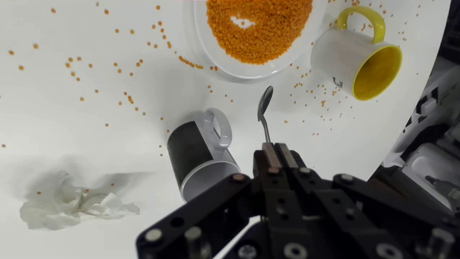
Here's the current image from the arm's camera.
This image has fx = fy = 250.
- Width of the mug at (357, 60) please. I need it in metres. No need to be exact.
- 0.12 m
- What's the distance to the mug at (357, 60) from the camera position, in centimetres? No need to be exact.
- 32 cm.
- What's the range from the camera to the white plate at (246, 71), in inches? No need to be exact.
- Approximately 14 in.
